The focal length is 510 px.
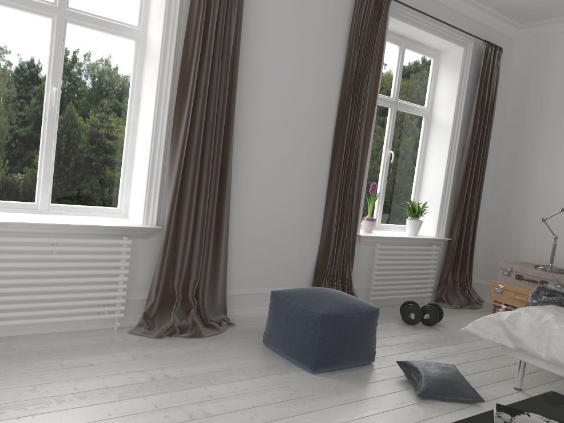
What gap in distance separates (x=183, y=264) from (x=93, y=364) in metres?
0.89

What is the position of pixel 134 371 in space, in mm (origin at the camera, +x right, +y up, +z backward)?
(-778, -844, -2674)

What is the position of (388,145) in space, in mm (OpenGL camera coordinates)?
(1061, 661, -5082)

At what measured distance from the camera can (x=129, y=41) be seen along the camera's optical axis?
3476 millimetres

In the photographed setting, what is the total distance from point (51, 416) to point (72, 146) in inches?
72.3

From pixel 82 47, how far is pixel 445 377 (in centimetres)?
302

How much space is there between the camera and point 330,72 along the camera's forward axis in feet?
13.5

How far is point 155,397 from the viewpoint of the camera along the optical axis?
2.41 m

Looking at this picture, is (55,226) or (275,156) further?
(275,156)

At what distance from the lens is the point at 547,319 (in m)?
2.93

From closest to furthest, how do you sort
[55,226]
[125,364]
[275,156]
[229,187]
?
[125,364]
[55,226]
[229,187]
[275,156]

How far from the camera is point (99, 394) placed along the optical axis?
237cm

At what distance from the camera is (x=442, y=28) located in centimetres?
483

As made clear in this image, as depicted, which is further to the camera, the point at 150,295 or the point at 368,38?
the point at 368,38

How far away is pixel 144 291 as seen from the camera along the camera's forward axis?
3.41m

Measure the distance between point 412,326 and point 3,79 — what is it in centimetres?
349

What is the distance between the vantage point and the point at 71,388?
239cm

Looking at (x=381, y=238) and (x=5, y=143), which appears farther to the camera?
(x=381, y=238)

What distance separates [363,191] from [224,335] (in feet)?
6.07

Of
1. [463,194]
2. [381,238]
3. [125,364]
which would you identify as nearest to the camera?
[125,364]

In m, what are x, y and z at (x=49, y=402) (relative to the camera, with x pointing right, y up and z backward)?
(-1.03, -0.85, -2.23)

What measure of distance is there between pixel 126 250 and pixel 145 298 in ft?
1.35

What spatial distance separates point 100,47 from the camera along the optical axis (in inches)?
133
